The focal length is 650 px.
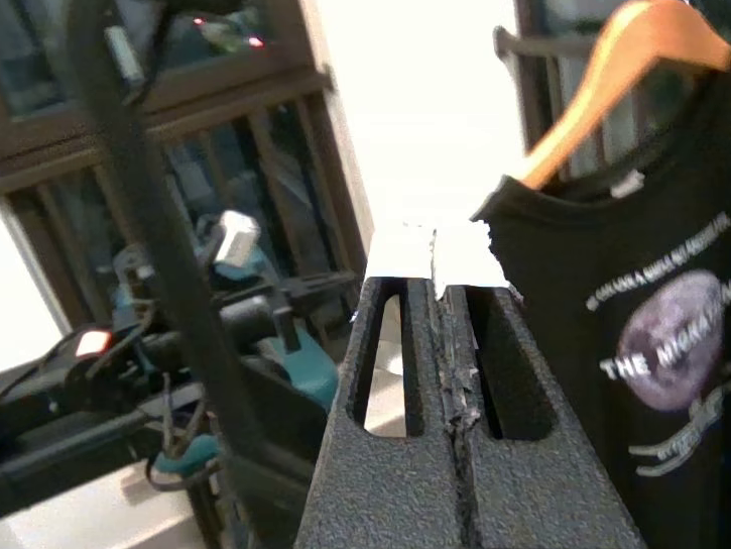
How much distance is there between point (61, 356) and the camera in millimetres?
583

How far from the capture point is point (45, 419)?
58.4cm

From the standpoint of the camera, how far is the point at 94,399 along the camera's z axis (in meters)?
0.58

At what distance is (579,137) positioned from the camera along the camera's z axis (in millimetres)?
528

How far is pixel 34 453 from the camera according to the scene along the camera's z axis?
59.1cm

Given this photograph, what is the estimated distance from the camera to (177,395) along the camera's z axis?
1.951ft

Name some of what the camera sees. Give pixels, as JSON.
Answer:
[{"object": "black T-shirt", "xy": [693, 341]}]

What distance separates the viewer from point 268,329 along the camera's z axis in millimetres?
607
